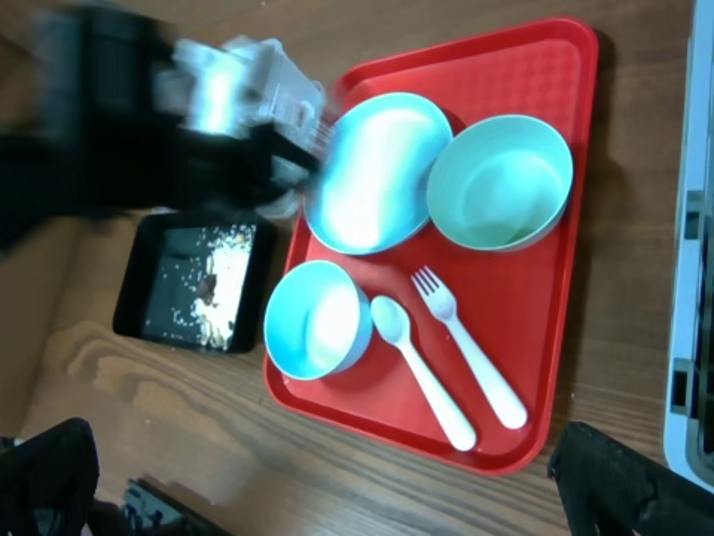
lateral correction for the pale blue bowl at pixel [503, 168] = 16.1 centimeters to the right.
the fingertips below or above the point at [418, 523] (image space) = Above.
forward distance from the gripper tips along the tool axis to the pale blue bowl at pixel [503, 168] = 36.9 centimeters.
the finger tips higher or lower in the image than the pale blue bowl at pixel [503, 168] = Lower.
